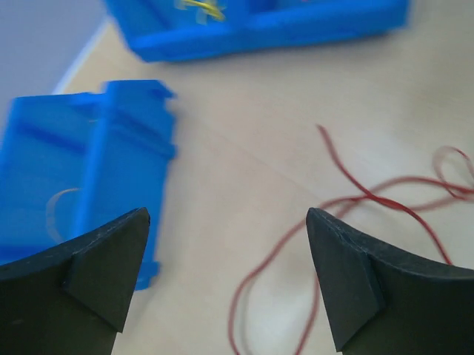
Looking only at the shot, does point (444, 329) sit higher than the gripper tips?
no

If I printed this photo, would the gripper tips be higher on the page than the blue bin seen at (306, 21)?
no

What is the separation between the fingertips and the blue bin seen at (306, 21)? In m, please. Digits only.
0.216

